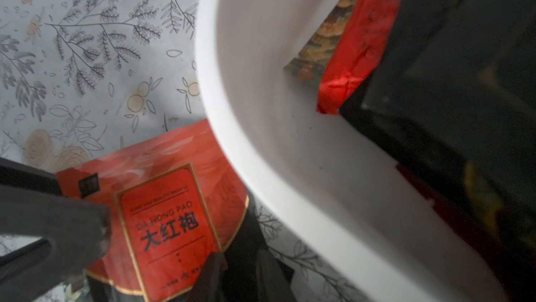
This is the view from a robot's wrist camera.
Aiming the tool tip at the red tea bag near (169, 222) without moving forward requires 3.3 cm to the left and 1.3 cm up.
